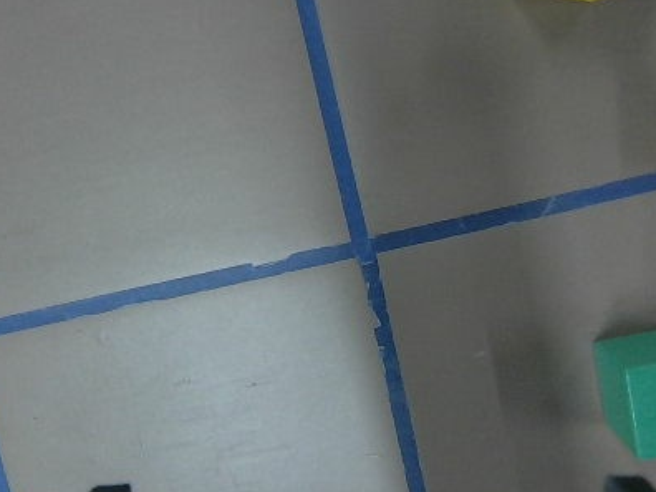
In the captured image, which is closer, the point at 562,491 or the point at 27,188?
the point at 27,188

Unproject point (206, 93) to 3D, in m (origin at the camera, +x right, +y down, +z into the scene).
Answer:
(-0.066, -0.083, 0.413)

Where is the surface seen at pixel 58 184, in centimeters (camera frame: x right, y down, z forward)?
(-15.0, -3.4, 42.2)

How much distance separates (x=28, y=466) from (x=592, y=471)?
327mm

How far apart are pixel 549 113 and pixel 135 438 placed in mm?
297

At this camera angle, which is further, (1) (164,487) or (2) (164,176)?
(1) (164,487)

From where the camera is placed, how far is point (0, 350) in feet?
1.443

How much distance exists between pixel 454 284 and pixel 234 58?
6.81 inches

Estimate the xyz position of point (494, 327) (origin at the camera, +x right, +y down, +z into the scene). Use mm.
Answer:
(93, 45, 434)

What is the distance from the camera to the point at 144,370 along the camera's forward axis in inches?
17.35

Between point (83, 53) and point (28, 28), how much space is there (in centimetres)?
3.2

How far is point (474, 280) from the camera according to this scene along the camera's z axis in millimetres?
429

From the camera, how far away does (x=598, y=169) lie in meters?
0.418

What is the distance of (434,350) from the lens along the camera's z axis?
0.436 m

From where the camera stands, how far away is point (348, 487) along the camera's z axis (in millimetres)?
452

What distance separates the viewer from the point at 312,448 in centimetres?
44.8

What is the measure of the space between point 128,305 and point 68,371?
5.4cm

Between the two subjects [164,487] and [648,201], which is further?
[164,487]

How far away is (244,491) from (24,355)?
150mm

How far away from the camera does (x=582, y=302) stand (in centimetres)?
43.1

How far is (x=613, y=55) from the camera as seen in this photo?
16.02 inches
